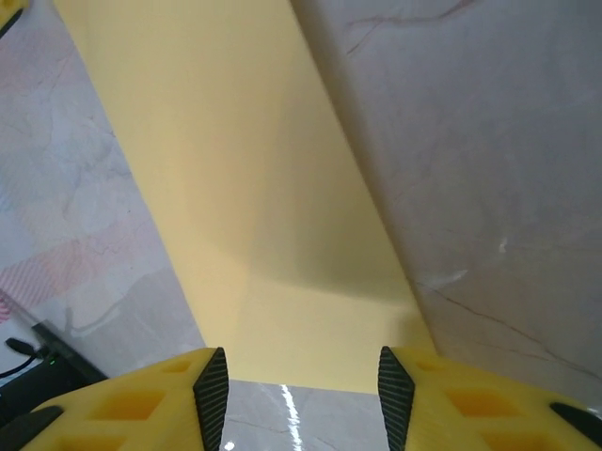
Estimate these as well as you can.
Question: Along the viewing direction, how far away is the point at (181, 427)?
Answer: about 0.062 meters

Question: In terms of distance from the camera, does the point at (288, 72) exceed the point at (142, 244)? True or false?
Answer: false

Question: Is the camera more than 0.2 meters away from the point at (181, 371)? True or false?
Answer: false

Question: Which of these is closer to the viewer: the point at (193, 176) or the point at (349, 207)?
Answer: the point at (349, 207)

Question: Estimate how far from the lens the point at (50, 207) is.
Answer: about 0.239 meters

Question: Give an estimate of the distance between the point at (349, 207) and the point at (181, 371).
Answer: about 0.053 meters

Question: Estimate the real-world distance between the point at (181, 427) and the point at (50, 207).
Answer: about 0.231 meters

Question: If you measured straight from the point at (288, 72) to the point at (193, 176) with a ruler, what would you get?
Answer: about 0.055 meters

